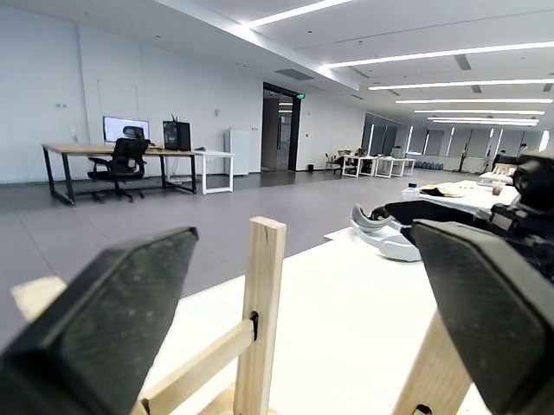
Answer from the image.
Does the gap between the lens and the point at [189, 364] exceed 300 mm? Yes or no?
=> no
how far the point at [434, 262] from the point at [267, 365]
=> 176 mm
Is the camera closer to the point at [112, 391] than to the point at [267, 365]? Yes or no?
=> yes
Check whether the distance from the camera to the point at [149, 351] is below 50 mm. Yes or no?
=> no
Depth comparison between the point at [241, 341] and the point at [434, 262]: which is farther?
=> the point at [241, 341]
